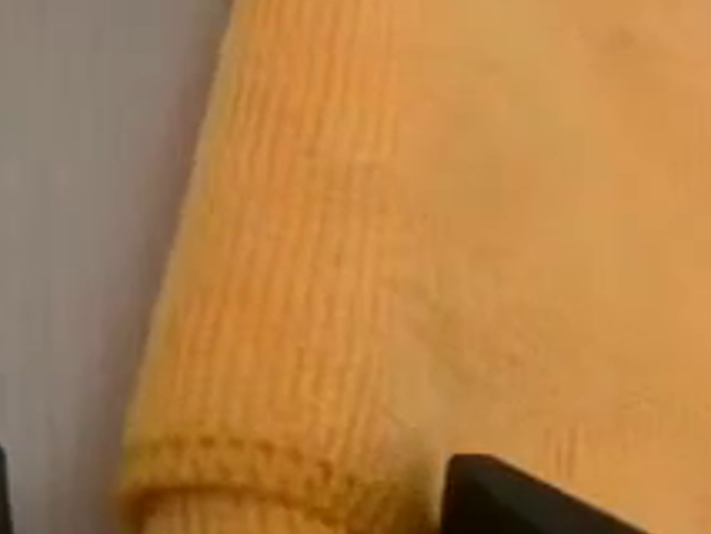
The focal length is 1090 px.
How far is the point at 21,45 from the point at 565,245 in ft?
0.245

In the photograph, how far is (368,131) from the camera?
12.9 centimetres

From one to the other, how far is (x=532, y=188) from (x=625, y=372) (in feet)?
0.087

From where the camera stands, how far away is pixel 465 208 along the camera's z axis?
0.138 metres

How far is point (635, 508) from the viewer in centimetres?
14.0

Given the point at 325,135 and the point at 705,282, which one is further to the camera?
the point at 705,282

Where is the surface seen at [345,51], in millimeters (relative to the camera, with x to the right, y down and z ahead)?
(-2, -26, 133)

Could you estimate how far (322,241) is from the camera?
11.8 cm

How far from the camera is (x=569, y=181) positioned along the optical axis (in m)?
0.155

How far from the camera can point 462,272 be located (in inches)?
5.27

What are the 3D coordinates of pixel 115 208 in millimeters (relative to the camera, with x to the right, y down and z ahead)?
(-28, -7, 122)

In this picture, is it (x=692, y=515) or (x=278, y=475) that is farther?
(x=692, y=515)

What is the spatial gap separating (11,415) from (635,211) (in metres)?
0.094

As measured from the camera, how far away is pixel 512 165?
5.82 inches

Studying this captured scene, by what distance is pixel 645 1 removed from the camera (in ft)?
0.591

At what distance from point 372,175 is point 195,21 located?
0.111ft

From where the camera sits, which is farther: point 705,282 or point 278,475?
point 705,282

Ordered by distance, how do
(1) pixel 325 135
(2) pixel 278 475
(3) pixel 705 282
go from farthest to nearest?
(3) pixel 705 282, (1) pixel 325 135, (2) pixel 278 475

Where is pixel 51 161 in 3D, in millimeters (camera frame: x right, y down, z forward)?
(-35, -12, 120)

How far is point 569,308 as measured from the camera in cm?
14.6

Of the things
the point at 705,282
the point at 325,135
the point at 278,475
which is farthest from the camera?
the point at 705,282

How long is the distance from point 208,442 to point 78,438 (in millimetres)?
16

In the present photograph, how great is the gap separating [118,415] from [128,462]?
0.011 metres
